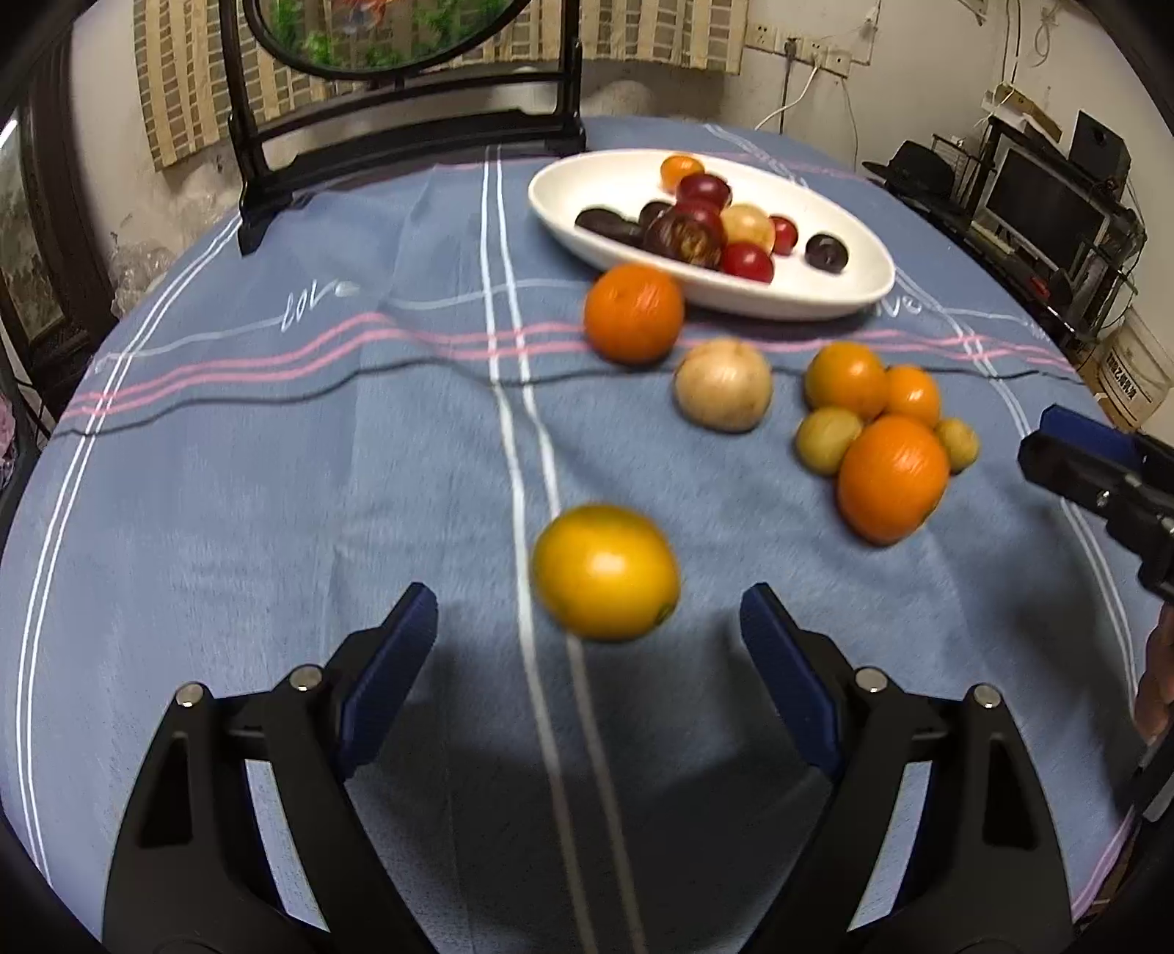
If the arm swaps the places of the yellow-orange fruit at [606, 571] and the large orange at [892, 478], which way does the large orange at [892, 478] travel in the image, right or left? -> left
If the large orange at [892, 478] swapped spots with whatever lies at the centre of the frame, would the centre item head right or left? -> right
